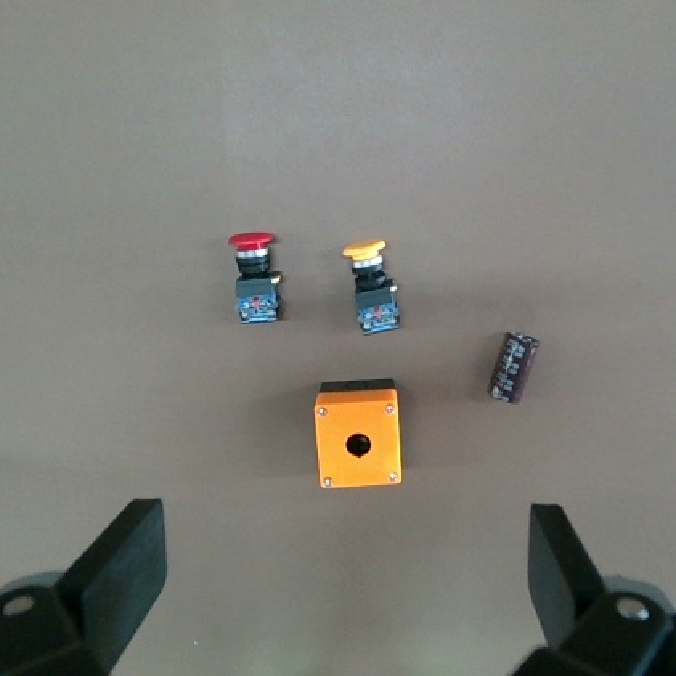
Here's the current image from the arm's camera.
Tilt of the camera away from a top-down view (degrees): 16
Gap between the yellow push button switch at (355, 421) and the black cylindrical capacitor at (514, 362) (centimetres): 8.8
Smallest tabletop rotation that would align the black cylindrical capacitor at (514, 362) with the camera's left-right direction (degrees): 73
